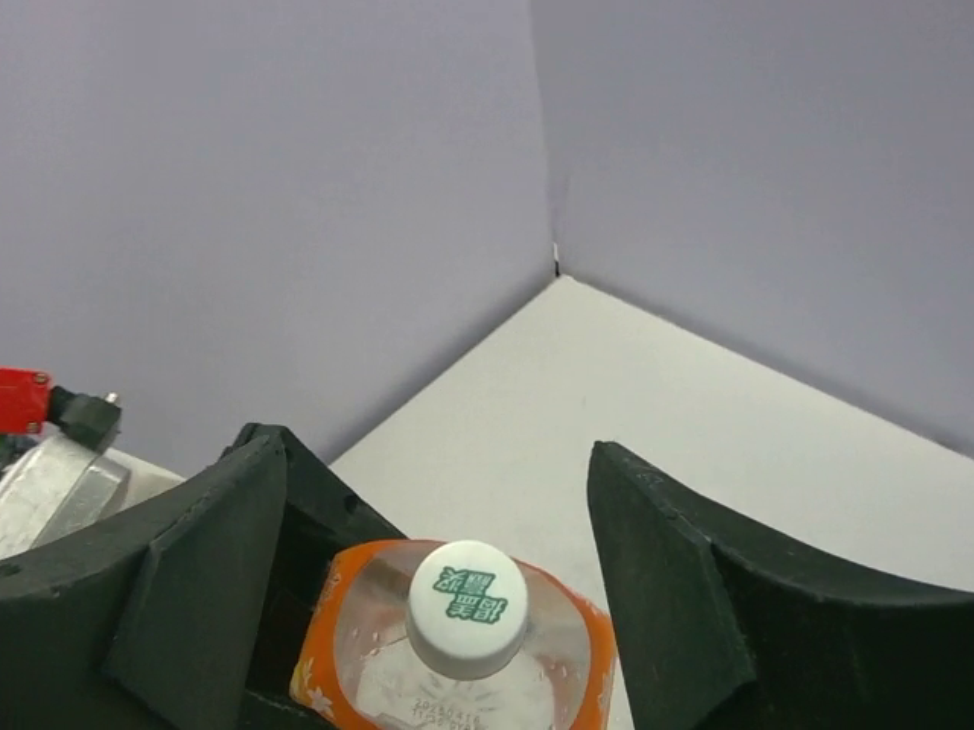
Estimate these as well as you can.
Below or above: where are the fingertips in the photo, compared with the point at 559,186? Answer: The fingertips appear below the point at 559,186 in the photo.
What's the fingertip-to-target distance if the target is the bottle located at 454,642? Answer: The bottle located at 454,642 is 1.9 in away.
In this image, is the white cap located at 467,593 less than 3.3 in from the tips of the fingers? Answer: Yes
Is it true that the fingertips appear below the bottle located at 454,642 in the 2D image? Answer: No.
